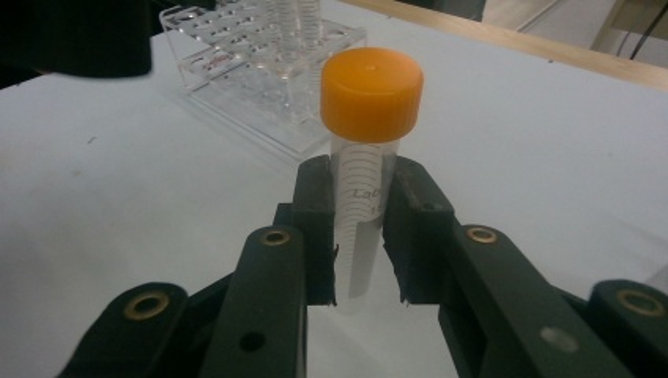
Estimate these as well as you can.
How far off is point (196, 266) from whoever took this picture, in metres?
0.201 m
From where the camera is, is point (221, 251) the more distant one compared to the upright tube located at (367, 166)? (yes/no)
Yes
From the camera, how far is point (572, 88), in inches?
12.4 in
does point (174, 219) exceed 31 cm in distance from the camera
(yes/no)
No
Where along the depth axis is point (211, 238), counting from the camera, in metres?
0.214 m
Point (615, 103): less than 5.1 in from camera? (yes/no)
No
